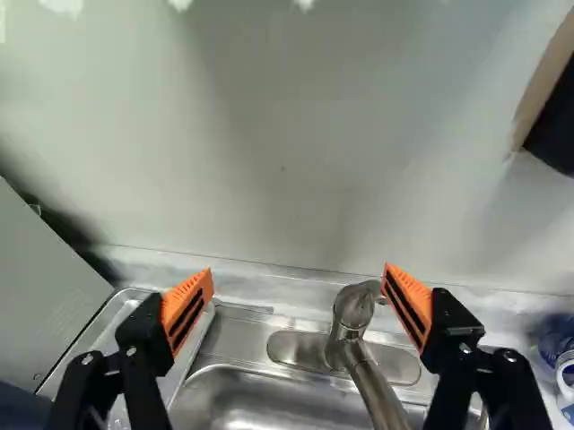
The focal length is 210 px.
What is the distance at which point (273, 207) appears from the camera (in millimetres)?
317

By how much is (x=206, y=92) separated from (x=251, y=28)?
7.7cm

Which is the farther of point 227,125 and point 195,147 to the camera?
point 195,147

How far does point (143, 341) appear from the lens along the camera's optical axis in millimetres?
104

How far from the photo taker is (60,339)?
0.35 m

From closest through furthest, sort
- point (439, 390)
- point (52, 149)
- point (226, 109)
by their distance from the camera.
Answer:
point (439, 390)
point (226, 109)
point (52, 149)

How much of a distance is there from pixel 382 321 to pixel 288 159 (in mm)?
355

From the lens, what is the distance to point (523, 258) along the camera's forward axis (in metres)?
0.30

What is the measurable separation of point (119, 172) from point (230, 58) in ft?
0.82

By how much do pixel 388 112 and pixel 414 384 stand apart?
0.40m

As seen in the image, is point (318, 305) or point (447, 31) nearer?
point (447, 31)

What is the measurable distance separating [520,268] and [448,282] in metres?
0.10

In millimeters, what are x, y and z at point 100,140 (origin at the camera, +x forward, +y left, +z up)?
(290, 266, 113)

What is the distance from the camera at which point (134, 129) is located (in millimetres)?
271

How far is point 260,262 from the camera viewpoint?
0.41 meters

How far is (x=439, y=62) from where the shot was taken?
0.18 meters

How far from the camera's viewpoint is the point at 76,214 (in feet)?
1.34

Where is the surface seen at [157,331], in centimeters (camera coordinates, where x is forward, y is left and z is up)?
(11.1, 7.1, -5.7)

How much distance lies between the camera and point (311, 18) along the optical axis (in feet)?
0.58

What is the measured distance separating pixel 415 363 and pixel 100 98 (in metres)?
0.59

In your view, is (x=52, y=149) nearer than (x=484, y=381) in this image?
No

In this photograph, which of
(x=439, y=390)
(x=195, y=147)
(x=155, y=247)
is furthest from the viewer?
(x=155, y=247)

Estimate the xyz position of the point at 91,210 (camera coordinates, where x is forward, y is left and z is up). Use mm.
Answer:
(394, 378, 23)
